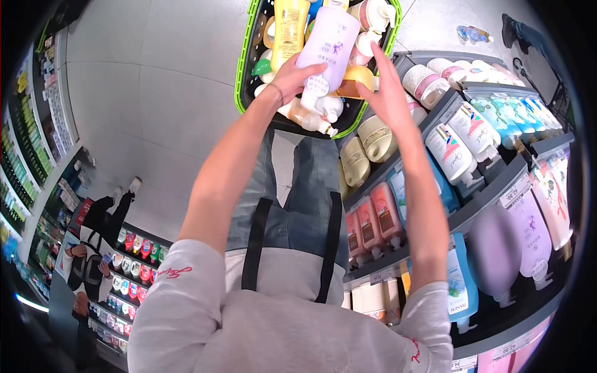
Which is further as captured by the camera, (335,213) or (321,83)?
(335,213)

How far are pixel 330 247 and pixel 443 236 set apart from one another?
25.9cm

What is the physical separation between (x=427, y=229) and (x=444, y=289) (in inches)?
4.23

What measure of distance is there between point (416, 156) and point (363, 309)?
0.634 m

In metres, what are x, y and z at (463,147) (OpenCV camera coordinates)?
(0.486, -0.106, 0.362)

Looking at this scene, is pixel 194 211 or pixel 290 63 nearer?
pixel 194 211

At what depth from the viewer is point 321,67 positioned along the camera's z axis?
12.68 inches

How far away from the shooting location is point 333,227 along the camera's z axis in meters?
0.461

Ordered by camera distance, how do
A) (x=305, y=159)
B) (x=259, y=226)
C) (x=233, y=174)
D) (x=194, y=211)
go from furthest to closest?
(x=305, y=159), (x=259, y=226), (x=233, y=174), (x=194, y=211)

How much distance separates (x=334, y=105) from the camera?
509 millimetres

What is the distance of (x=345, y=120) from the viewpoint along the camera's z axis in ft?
1.761

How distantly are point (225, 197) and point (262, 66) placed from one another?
1.341 ft

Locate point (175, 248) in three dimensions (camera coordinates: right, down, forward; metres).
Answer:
(-0.130, 0.072, 0.182)

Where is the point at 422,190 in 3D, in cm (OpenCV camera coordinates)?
(21.2, 0.9, 25.2)

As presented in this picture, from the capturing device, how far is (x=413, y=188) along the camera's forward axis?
266 millimetres

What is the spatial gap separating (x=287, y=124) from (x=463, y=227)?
55.9 cm

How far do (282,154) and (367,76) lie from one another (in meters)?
0.915

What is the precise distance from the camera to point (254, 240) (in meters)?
0.405

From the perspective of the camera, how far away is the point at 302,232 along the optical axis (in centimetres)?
45.6

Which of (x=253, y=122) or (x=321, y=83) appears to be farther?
(x=321, y=83)

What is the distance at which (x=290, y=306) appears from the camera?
0.695 ft

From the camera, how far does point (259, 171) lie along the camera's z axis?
19.81 inches

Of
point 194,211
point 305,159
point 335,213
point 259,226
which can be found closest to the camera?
point 194,211
